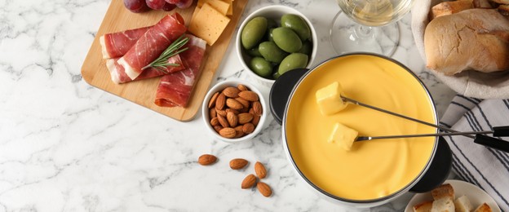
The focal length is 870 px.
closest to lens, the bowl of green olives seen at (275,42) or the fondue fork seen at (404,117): fondue fork
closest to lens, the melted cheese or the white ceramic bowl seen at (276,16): melted cheese
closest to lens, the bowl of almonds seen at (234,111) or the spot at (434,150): spot at (434,150)
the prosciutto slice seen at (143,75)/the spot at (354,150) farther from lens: prosciutto slice seen at (143,75)
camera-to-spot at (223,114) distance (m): 1.148
